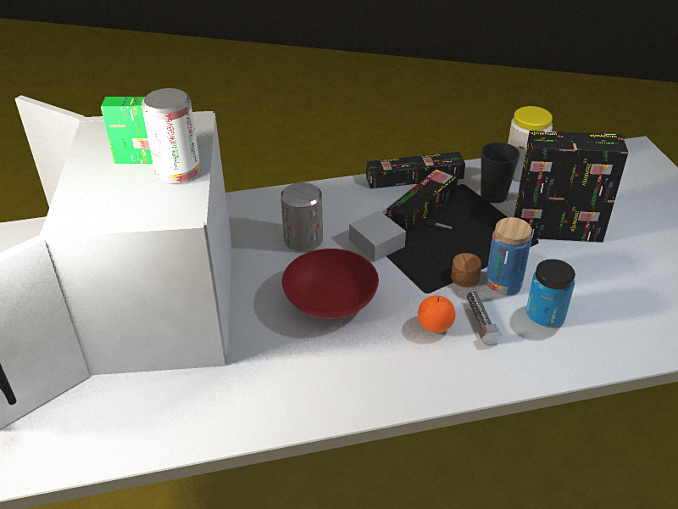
<question>Need to know how much deeper point x=301, y=173 is than the cylinder located at x=466, y=270. In feet, please.</question>
<answer>Point x=301, y=173 is 5.4 feet farther back.</answer>
<question>Need to know how much deeper the box located at x=423, y=199 is than point x=28, y=387. In feet, please.</question>
<answer>The box located at x=423, y=199 is 1.2 feet farther back.</answer>
<question>Need to know how much deeper point x=294, y=176 is than point x=231, y=235. In feet, please.</question>
<answer>Point x=294, y=176 is 4.9 feet farther back.</answer>
